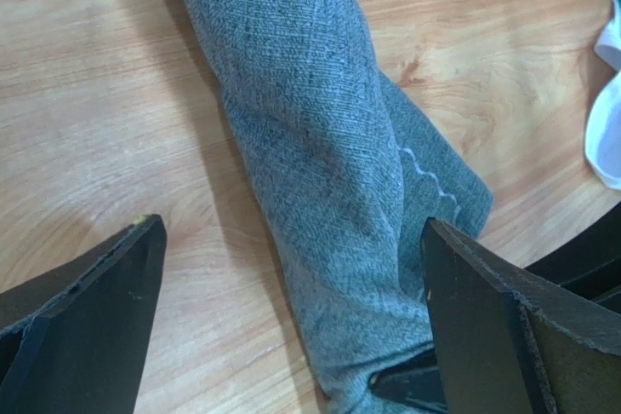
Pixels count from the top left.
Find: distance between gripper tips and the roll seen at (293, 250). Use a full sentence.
The straight-line distance between the gripper tips and the roll seen at (293, 250) is 4.4 cm.
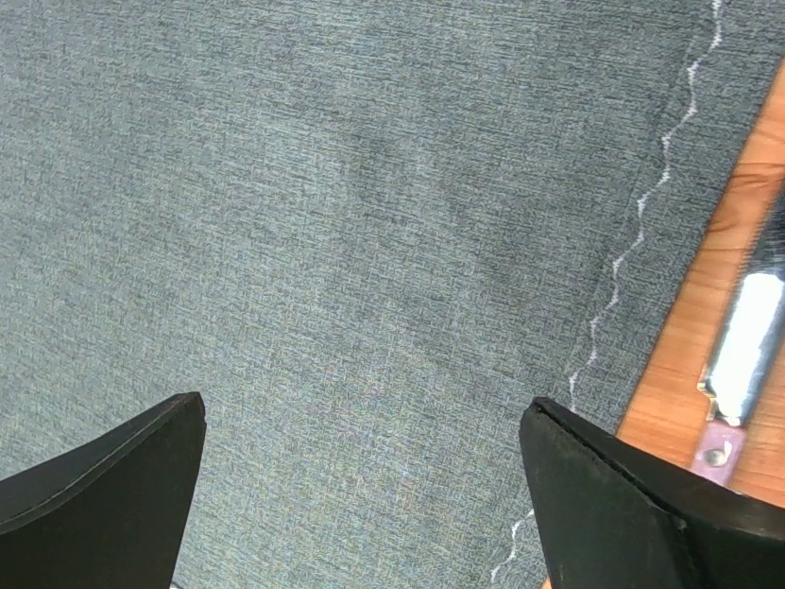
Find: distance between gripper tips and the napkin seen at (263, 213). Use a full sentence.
The straight-line distance between the gripper tips and the napkin seen at (263, 213) is 15.2 cm.
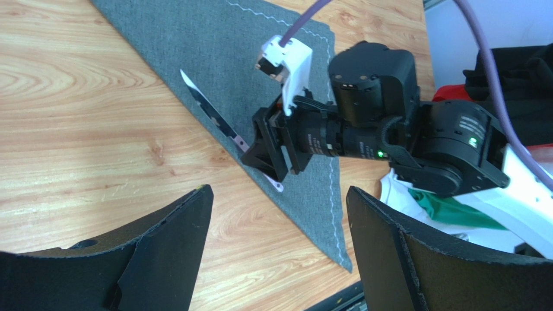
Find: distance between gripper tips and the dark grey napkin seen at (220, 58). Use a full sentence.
The straight-line distance between the gripper tips and the dark grey napkin seen at (220, 58) is 33.5 cm.
